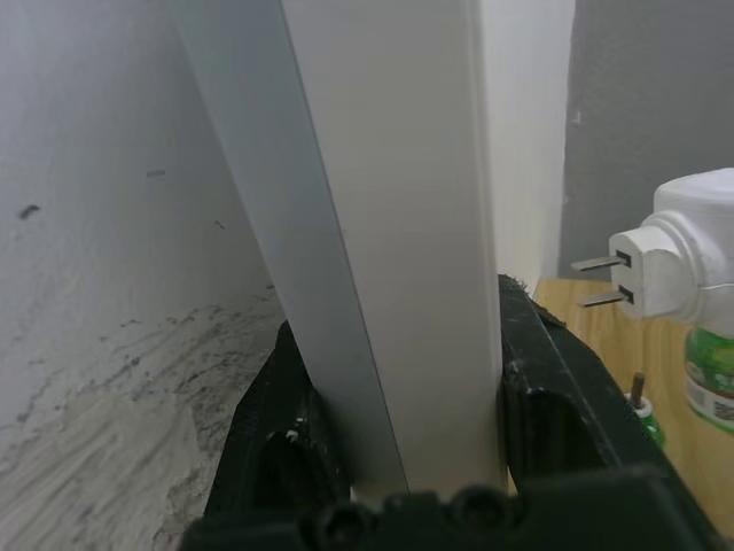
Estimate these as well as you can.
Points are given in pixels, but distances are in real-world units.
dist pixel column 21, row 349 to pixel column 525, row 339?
79 millimeters
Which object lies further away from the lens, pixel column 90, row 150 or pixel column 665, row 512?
pixel column 90, row 150
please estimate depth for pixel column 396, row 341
61 millimeters
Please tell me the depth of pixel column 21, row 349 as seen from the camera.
70 millimeters
